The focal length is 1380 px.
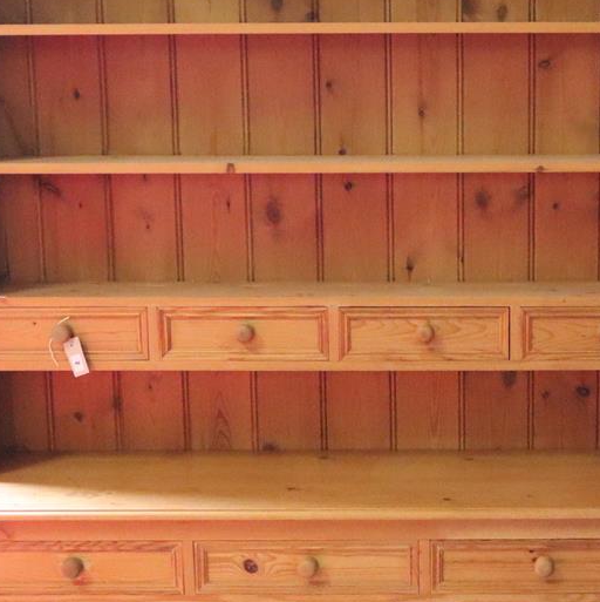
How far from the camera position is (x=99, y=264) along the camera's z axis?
2918 mm

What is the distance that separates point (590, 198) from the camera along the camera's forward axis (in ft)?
9.21

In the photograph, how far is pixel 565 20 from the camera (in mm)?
2786

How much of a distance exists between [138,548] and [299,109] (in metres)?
0.94

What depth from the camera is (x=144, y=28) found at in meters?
2.64

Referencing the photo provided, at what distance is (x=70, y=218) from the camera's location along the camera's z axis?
292cm

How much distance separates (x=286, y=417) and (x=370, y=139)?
0.60m

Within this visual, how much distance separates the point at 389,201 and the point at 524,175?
11.1 inches

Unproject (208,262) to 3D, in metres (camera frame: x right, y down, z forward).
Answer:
(-0.19, -0.08, 2.90)

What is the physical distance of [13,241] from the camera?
9.61 feet

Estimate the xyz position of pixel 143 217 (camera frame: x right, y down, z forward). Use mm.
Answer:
(-320, -170, 2903)

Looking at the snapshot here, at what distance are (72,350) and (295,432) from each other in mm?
511

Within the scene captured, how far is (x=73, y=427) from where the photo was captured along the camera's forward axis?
2.96 meters

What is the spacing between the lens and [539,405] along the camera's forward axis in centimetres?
285

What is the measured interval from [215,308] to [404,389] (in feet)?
1.52

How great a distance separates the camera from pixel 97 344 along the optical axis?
8.88 feet

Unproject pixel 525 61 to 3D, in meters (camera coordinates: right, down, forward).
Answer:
(0.45, -0.48, 2.79)

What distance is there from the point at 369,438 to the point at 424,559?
1.45 ft
